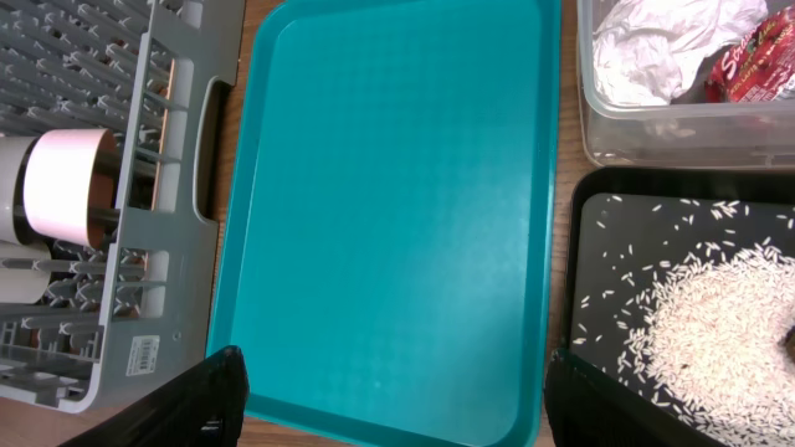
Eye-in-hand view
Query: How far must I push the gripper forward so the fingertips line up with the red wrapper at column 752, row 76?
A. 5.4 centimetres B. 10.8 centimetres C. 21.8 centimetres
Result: C.
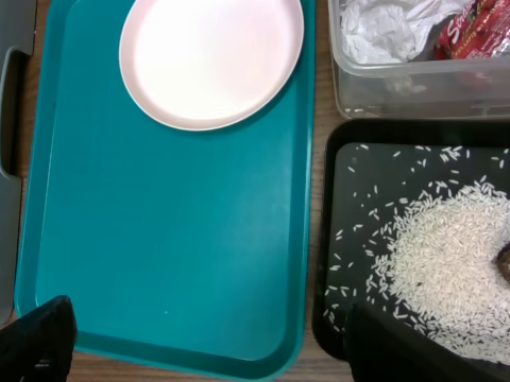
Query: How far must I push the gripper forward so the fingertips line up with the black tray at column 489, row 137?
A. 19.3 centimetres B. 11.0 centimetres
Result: A.
